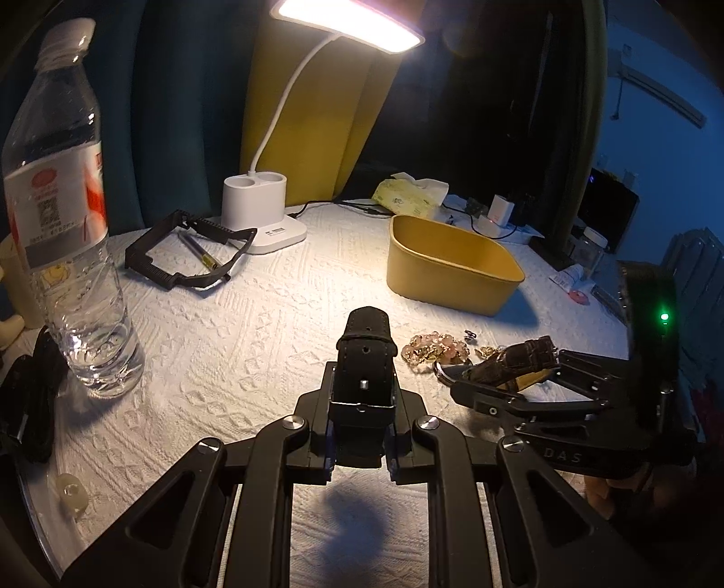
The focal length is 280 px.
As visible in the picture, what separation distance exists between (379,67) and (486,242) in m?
0.318

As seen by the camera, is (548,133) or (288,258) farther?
(548,133)

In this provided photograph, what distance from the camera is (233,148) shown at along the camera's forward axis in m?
0.334

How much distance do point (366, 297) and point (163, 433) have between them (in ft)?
0.720

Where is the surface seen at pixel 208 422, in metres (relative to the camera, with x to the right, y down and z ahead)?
(-0.092, 0.078, 0.140)

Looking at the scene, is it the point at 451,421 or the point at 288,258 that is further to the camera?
the point at 288,258

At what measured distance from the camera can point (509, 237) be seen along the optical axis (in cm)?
52.9

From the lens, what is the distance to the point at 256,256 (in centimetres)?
30.2

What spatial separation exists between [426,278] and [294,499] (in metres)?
0.227

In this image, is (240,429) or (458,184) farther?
(458,184)

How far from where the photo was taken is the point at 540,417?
4.76 inches

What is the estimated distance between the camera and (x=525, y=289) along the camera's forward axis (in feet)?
1.244

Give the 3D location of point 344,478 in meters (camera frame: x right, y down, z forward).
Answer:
(-0.009, 0.106, 0.136)

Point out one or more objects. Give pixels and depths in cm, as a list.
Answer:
- black strap [364, 358]: 8.6 cm

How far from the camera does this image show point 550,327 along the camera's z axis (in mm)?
309

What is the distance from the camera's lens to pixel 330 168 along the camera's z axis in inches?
17.15

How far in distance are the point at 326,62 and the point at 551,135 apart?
3.240 feet

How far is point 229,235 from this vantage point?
0.979ft
